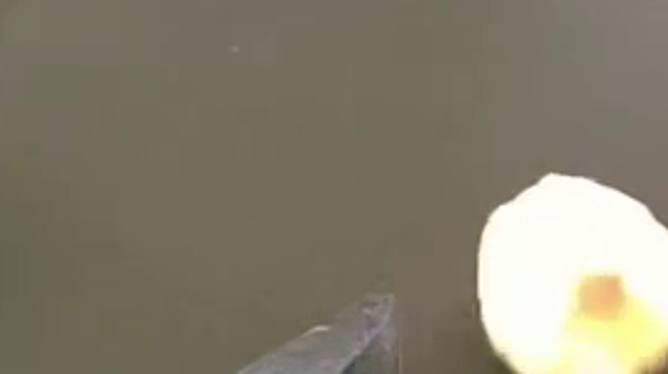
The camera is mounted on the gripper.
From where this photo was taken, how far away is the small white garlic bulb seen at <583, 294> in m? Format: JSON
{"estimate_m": 0.125}
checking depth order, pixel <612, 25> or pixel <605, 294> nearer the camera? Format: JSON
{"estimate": "pixel <605, 294>"}
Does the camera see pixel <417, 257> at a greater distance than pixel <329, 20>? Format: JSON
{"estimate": false}
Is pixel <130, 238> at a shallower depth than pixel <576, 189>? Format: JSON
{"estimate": false}
